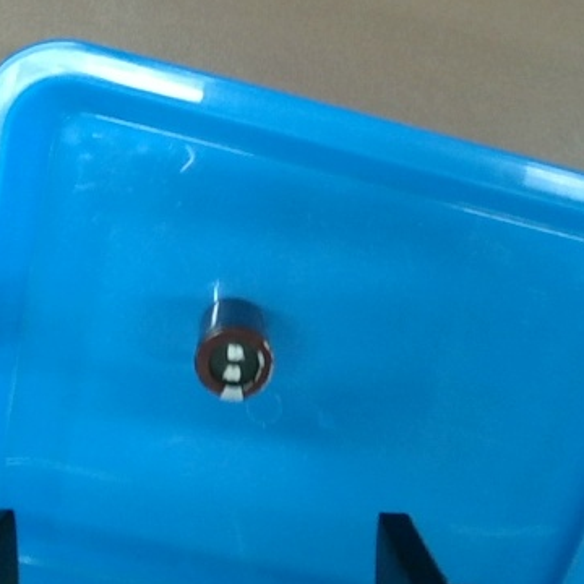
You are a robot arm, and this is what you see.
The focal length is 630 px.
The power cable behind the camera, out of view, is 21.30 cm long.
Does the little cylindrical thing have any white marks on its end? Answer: Yes, it has white marks.
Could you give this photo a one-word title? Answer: Alone
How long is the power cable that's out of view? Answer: The power cable is 21.30 cm long.
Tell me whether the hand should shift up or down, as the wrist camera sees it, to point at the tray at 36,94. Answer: Up.
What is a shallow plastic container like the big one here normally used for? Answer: It is normally used for holding or carrying things.
